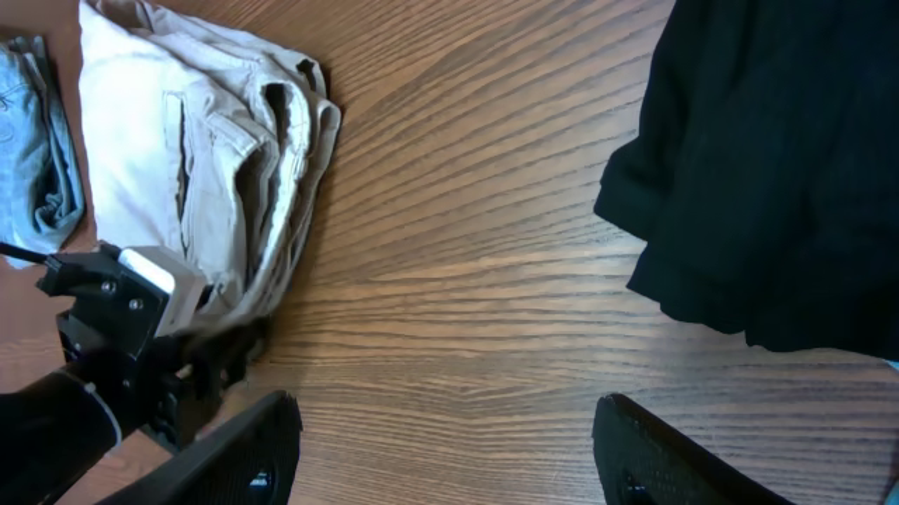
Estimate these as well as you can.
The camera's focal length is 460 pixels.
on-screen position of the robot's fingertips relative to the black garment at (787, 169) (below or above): below
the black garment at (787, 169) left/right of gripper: right
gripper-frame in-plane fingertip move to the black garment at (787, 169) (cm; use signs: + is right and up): [12, 3]
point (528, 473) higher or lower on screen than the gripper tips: lower
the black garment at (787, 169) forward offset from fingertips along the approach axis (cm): 8
